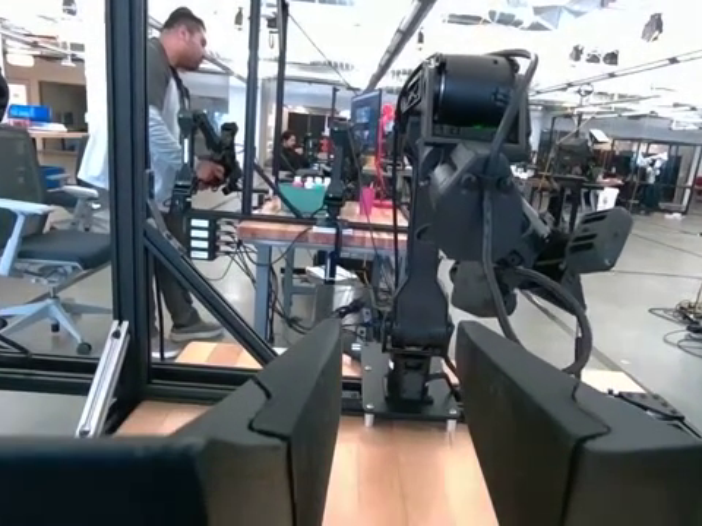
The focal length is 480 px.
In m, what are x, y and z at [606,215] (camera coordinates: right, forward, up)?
(0.196, 0.359, 0.037)

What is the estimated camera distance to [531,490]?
7.1 centimetres

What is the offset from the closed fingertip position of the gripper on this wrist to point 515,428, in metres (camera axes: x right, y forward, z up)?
(0.014, -0.033, -0.009)

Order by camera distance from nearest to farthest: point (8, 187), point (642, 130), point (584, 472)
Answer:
point (584, 472), point (8, 187), point (642, 130)

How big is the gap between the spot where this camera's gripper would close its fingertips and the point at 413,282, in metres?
0.47

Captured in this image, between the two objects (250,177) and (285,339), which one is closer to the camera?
(250,177)

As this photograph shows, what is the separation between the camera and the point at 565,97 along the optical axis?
4980mm

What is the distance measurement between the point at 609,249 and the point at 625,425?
328 mm

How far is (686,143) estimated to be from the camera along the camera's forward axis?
16.232 feet

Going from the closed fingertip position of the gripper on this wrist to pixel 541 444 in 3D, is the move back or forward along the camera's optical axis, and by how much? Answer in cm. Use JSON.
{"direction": "back", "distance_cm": 4.1}

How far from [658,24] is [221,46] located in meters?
4.20

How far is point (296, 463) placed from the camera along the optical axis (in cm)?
6.2

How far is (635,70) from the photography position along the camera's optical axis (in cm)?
467.1

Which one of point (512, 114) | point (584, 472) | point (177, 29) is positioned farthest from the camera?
point (177, 29)

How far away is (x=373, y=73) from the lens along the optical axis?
188.93 inches

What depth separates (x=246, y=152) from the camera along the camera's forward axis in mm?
1905

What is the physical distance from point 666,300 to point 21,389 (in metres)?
4.71

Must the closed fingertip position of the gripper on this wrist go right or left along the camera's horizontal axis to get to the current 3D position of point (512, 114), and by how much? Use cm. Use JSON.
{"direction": "right", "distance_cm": 10.8}

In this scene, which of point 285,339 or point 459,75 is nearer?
point 459,75

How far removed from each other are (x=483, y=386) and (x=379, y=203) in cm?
233.6

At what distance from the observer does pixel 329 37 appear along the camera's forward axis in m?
4.63

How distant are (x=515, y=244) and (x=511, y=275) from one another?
63 millimetres

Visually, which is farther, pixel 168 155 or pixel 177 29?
pixel 177 29

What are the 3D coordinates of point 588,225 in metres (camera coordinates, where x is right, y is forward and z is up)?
(0.186, 0.366, 0.029)

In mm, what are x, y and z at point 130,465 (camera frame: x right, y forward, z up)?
(-16, 35, -15)

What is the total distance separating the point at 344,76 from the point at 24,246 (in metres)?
3.38

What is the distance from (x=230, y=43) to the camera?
435.0 centimetres
